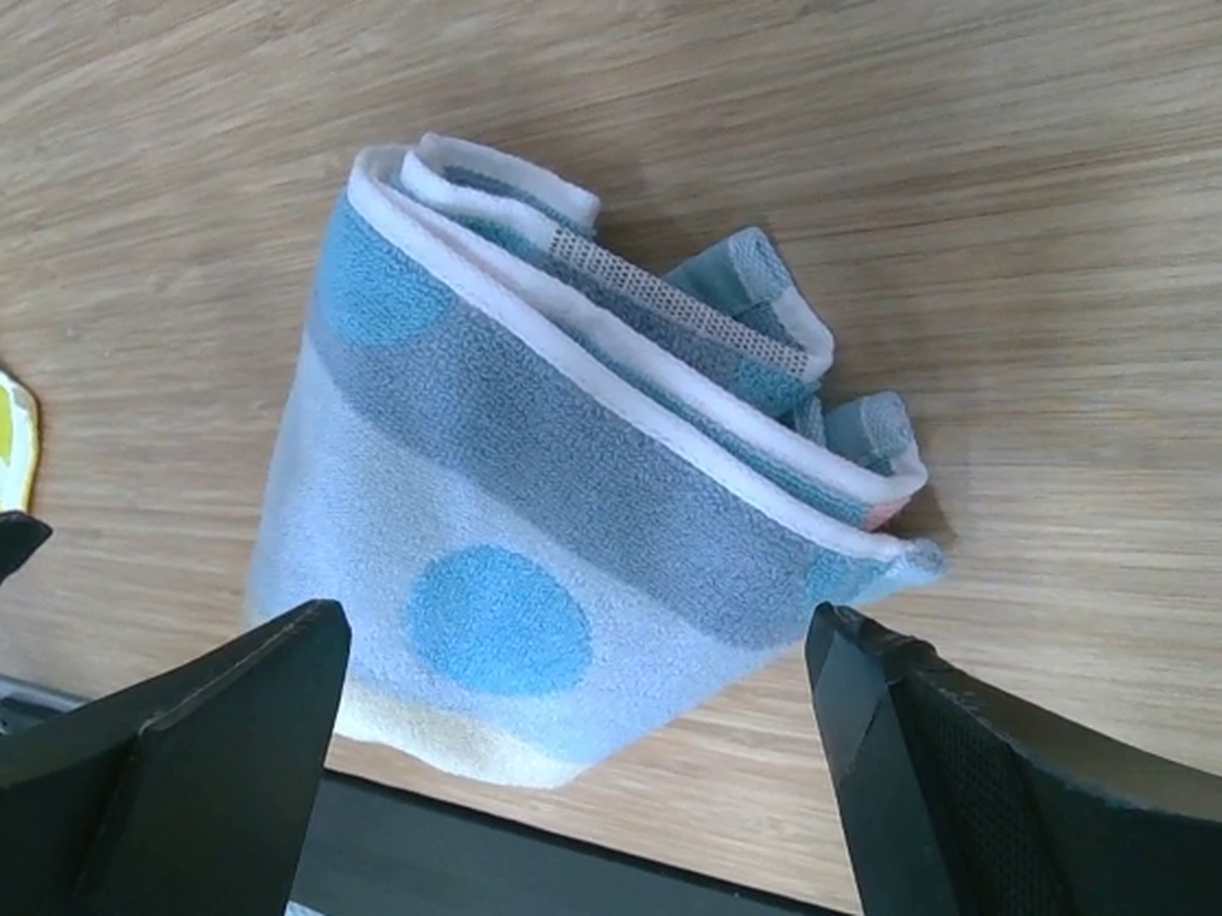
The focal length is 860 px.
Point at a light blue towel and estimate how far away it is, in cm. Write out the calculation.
Location: (569, 484)
Endpoints: (290, 405), (894, 591)
Span in pixels = √((894 − 290)² + (591 − 405)²) = 632 px
Physical span ≈ 13.6 cm
Distance from the camera = focal length × physical span / span in pixels = 860 × 13.6 / 632 = 18.5 cm
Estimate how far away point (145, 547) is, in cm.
37.5
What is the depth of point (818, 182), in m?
0.170
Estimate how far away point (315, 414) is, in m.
0.184
